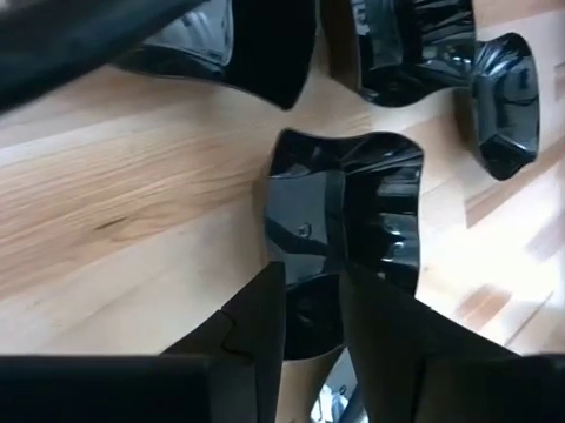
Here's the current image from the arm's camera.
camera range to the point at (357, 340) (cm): 8.9
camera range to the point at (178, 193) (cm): 14.4
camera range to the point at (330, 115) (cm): 18.4
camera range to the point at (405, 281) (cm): 16.4
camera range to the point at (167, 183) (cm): 14.1
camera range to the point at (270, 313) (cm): 7.3
